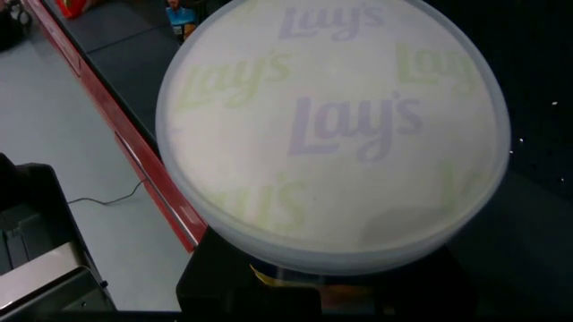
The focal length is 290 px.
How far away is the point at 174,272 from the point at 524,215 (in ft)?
3.909

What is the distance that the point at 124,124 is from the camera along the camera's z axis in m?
0.408

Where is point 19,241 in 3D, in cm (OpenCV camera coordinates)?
(-41.6, 12.3, 46.0)

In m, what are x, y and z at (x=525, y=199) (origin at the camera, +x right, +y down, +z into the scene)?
(0.246, 0.039, 0.299)

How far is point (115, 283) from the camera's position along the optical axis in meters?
1.197

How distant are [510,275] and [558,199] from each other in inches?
4.46

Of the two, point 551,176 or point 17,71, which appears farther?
point 17,71

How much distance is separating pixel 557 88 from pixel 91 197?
1.696m

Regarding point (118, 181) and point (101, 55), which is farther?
point (118, 181)

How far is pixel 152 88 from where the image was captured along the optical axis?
443mm

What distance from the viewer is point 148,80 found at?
45.4cm

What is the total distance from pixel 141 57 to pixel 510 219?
1.850ft

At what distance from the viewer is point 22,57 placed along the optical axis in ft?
7.139

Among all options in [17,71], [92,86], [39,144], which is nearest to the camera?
[92,86]

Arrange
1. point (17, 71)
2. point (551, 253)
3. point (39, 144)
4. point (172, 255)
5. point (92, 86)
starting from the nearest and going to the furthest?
point (551, 253)
point (92, 86)
point (172, 255)
point (39, 144)
point (17, 71)

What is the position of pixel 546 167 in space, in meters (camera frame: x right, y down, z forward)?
(0.270, 0.006, 0.301)

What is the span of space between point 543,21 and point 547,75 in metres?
0.047

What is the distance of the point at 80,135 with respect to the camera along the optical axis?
5.503ft

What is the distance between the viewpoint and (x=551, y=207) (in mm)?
293

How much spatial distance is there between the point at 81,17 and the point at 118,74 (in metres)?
0.270

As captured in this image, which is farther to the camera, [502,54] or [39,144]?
[39,144]

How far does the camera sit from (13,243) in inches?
18.05

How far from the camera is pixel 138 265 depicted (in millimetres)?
1226
